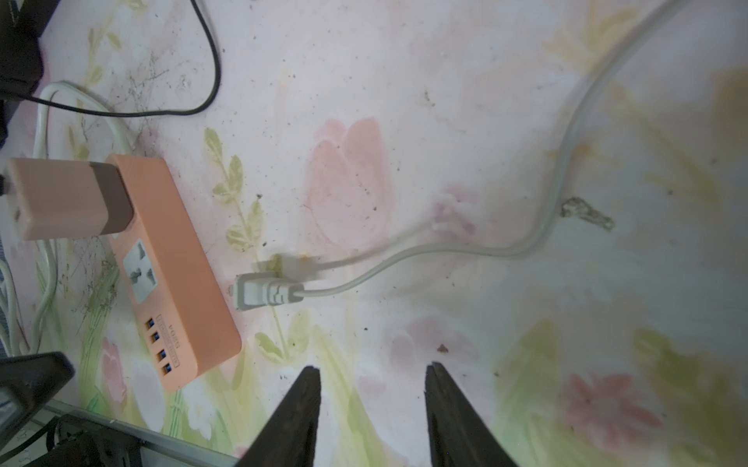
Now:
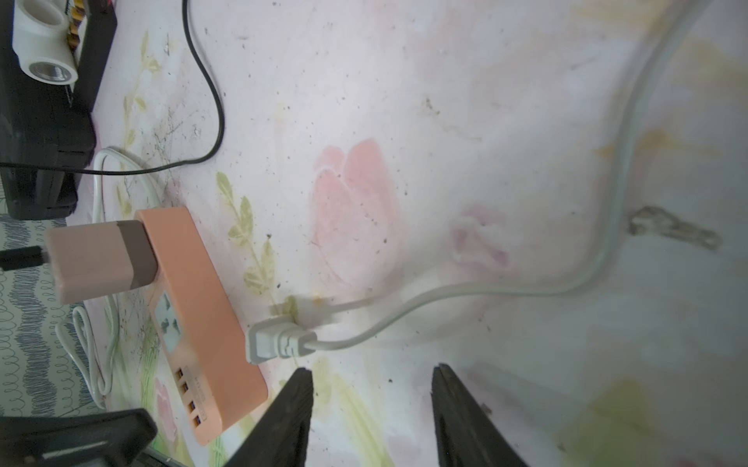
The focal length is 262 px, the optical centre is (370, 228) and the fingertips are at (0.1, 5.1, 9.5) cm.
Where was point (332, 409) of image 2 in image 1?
[308, 357]
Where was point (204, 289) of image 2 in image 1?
[182, 243]
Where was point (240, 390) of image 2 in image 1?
[215, 341]
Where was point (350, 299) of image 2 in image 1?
[336, 258]
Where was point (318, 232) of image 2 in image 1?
[311, 196]
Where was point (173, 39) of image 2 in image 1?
out of view
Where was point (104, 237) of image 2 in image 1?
[76, 177]
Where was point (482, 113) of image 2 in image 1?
[469, 111]
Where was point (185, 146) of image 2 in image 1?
[169, 95]
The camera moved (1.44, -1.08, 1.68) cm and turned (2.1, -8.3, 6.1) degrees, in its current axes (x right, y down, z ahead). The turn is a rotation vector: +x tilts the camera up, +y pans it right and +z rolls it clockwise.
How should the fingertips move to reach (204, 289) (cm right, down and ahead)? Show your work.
Same point in image 1: (182, 243)
Lens distortion: small
Without the rotation = (182, 243) rotated by (-2.1, 8.3, -6.1) degrees = (237, 267)
Disparity in x = 237 − 204 = 33 px
Pixels from centre = 237 − 370 = -133 px
Depth = (focal length × move right − pixels from centre × move ahead) ÷ disparity = (262 × 1.44 − (-133) × 1.68) ÷ 33 = (377.28 − (-223.44)) ÷ 33 = 600.72 ÷ 33 = 18.2 cm
Right of the camera ≈ -11.5 cm
Down from the camera ≈ 4.0 cm
From the fingertips = (right, down, depth) − fingertips = (-11.5, 4.0, 18.2) − (0.1, 5.1, 9.5) = (-11.6, -1.1, 8.7) cm
Between the fingers? no
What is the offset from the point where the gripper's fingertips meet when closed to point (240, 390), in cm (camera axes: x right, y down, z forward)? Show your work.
Same point in image 1: (215, 341)
Lens distortion: small
Without the rotation = (215, 341) rotated by (-2.1, 8.3, -6.1) degrees = (273, 358)
Disparity in x = 273 − 240 = 33 px
Pixels from centre = 273 − 370 = -97 px
Depth = (focal length × move right − pixels from centre × move ahead) ÷ disparity = (262 × 1.44 − (-97) × 1.68) ÷ 33 = (377.28 − (-162.96)) ÷ 33 = 540.24 ÷ 33 = 16.4 cm
Right of the camera ≈ -8.1 cm
Down from the camera ≈ 9.5 cm
From the fingertips = (right, down, depth) − fingertips = (-8.1, 9.5, 16.4) − (0.1, 5.1, 9.5) = (-8.2, 4.4, 6.9) cm
Between the fingers? no
